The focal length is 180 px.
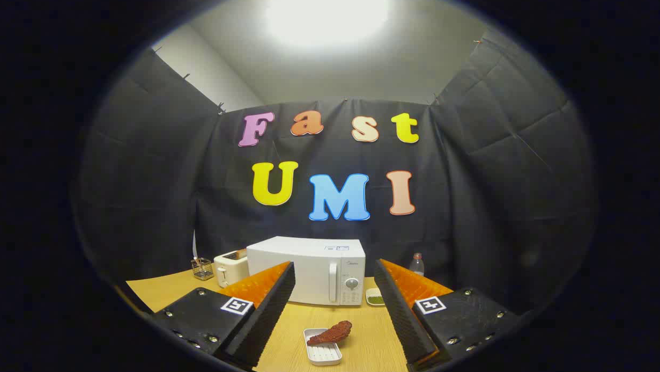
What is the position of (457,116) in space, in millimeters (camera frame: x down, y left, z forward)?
(-509, -777, 790)

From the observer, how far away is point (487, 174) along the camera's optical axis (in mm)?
593

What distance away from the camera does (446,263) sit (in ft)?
2.55

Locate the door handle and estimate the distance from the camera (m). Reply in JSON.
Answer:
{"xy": [332, 283], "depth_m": 0.447}

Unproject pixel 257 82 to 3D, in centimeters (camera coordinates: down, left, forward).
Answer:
(-191.2, 119.0, 218.7)

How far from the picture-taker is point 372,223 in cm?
93.0

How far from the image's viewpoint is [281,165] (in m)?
1.08

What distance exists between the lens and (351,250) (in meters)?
0.54

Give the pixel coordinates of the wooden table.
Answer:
(166, 291)

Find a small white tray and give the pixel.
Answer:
[322, 351]

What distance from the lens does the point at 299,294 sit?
0.46 metres

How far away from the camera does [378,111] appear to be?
1168 millimetres

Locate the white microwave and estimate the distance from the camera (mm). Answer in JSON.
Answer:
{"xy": [306, 269], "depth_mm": 475}

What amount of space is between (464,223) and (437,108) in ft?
3.05

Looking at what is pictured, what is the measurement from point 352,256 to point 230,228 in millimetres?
862

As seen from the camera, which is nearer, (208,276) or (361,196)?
(208,276)

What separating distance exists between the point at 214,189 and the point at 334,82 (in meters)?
2.32

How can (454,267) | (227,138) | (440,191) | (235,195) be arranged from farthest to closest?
1. (227,138)
2. (235,195)
3. (440,191)
4. (454,267)

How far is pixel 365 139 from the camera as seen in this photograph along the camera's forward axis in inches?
43.13

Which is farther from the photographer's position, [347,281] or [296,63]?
[296,63]

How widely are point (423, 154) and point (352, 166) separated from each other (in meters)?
0.48
